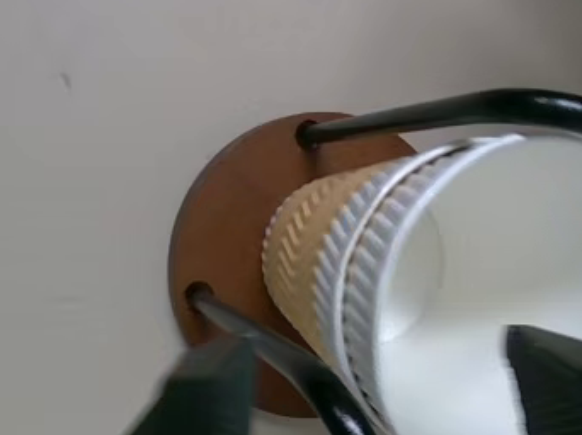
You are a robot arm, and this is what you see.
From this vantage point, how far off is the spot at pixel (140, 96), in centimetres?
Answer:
23.0 cm
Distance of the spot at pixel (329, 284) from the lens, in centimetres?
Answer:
15.3 cm
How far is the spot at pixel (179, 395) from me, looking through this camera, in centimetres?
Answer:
7.9 cm
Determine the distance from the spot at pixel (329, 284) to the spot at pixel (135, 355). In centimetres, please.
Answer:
10.9 cm
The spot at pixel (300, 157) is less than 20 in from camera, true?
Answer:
Yes
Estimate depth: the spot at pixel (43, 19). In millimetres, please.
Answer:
216 mm
